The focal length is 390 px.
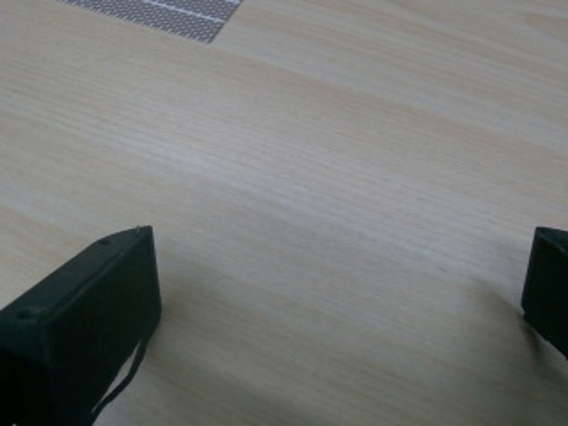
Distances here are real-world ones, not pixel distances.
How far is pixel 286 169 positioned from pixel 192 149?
30mm

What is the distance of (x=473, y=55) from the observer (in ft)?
0.457

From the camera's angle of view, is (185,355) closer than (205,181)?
Yes

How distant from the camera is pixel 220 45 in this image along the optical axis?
0.144 m

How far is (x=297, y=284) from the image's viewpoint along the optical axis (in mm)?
101

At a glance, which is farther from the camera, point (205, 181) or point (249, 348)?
point (205, 181)

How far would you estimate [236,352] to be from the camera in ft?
0.309

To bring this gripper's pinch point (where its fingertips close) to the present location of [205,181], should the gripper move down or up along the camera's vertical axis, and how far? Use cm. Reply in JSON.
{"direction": "up", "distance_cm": 1.8}

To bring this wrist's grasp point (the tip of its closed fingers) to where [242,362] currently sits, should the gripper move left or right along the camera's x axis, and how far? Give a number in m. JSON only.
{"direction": "left", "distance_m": 0.025}

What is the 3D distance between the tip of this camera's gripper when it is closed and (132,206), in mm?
60

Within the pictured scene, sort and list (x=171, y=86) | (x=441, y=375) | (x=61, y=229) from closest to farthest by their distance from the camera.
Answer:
(x=441, y=375) → (x=61, y=229) → (x=171, y=86)

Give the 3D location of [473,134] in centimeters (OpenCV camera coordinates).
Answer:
(6.2, -2.6, 12.3)

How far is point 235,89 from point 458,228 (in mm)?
86

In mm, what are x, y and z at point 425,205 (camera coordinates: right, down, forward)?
(42, -2, 111)

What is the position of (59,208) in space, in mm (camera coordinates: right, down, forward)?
(-64, -1, 114)

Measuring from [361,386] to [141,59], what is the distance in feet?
0.425

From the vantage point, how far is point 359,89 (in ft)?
0.435

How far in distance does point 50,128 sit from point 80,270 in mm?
83

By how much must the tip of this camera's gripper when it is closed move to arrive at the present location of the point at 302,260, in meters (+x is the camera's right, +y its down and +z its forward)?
(-0.010, 0.004, -0.007)

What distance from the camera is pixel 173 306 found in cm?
10.0

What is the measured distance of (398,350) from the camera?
9.3 centimetres

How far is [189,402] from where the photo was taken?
0.294 ft

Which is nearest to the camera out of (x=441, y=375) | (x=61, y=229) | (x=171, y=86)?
(x=441, y=375)

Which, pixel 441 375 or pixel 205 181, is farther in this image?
pixel 205 181

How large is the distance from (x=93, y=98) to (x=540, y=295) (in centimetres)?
14.3

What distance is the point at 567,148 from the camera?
0.119 metres

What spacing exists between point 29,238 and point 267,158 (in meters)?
0.070
